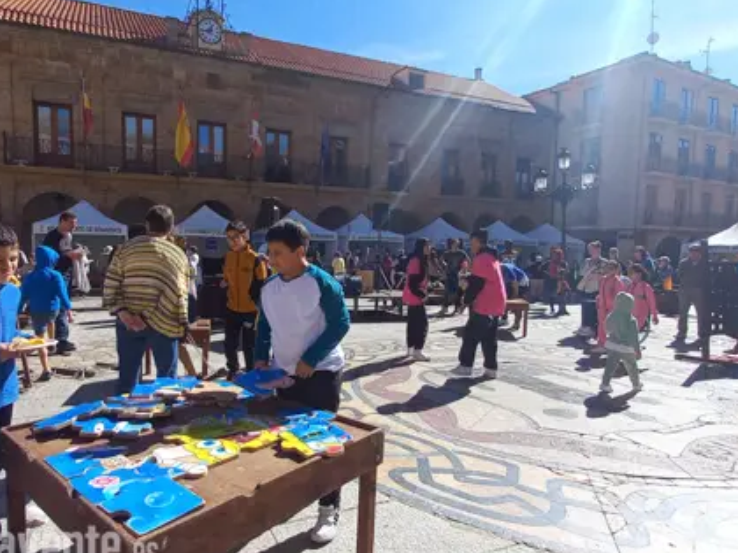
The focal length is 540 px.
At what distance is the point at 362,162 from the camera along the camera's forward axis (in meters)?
23.9

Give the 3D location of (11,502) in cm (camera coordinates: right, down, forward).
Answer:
(-154, 97, 218)

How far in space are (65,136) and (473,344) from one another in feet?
57.0

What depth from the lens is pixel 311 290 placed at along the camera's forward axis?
2.84 m

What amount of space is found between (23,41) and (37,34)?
51cm

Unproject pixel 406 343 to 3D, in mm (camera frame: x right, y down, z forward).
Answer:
(540, 1002, 8161)

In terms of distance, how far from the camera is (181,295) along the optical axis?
3.64 meters

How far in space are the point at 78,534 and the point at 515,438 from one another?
360 centimetres

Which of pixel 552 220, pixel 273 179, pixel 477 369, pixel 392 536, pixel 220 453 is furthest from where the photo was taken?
pixel 552 220

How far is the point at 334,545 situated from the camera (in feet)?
8.95

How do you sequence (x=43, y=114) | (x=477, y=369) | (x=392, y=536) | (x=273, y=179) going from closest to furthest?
(x=392, y=536) → (x=477, y=369) → (x=43, y=114) → (x=273, y=179)

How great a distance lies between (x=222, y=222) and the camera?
1632 centimetres

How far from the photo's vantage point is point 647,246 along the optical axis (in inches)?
1194

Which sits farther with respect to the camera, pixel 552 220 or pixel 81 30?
pixel 552 220

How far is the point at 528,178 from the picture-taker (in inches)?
1133

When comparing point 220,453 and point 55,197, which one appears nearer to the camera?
point 220,453

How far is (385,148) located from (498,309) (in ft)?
62.9

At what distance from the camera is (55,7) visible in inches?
764

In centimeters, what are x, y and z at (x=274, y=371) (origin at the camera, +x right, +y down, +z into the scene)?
(-50, 50, 279)

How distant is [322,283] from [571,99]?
34.0m

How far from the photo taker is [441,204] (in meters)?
26.0

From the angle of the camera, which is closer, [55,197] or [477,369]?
[477,369]

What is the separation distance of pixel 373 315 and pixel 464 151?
16844mm
